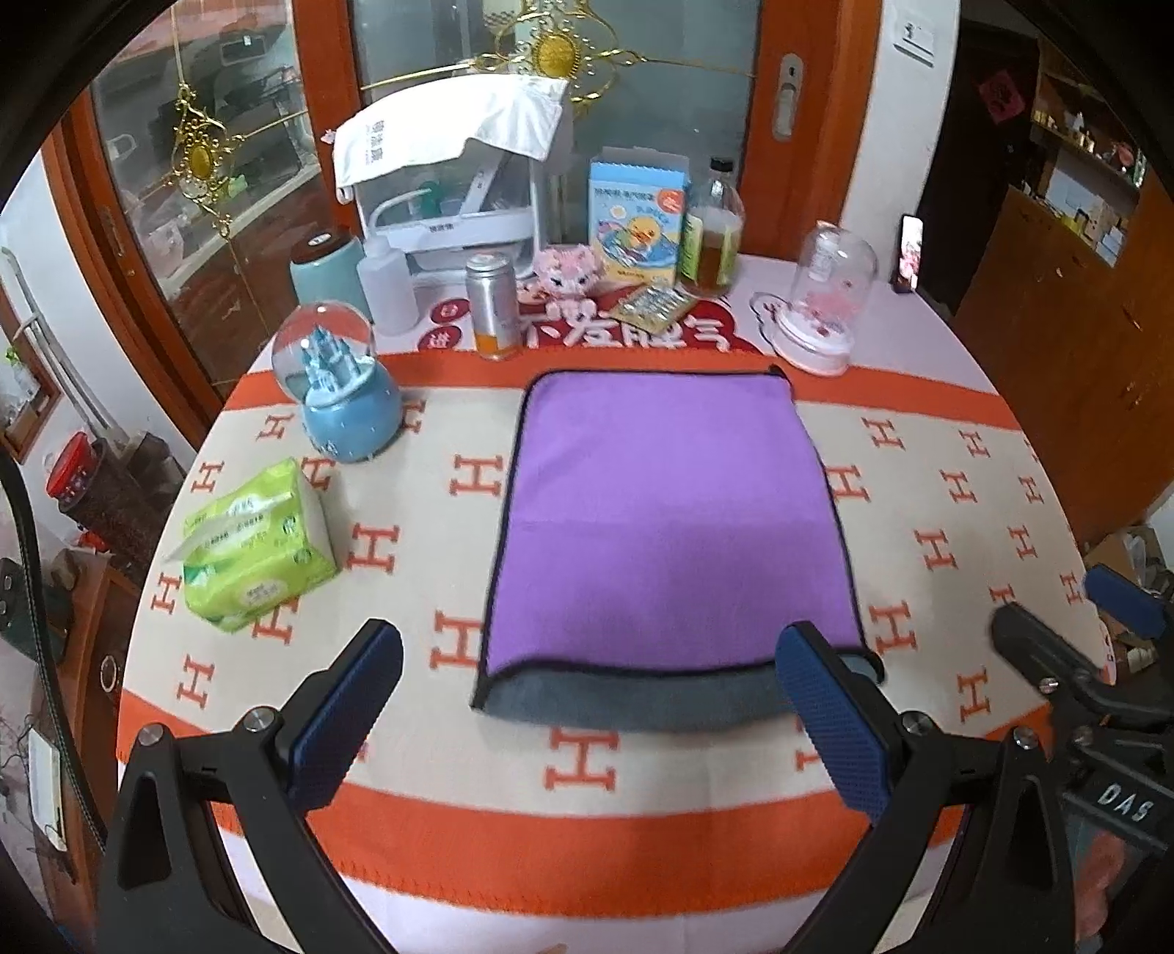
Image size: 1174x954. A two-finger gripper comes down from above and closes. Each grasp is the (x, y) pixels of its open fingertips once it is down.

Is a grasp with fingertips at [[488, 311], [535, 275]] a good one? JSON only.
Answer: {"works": false, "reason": "slips"}

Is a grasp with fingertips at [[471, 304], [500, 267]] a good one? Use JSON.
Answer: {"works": true}

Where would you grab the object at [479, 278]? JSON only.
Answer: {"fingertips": [[459, 293], [525, 282]]}

